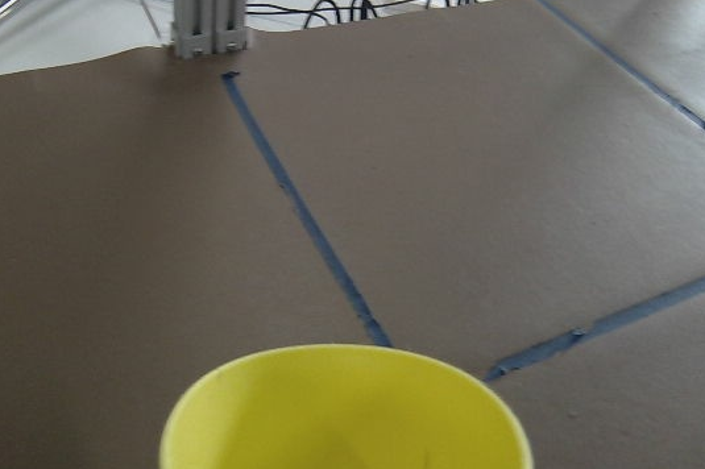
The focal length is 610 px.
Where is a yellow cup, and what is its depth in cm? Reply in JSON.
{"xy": [306, 434], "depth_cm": 16.1}
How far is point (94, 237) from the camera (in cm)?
41.7
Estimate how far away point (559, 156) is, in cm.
51.7
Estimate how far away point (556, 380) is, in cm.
36.6
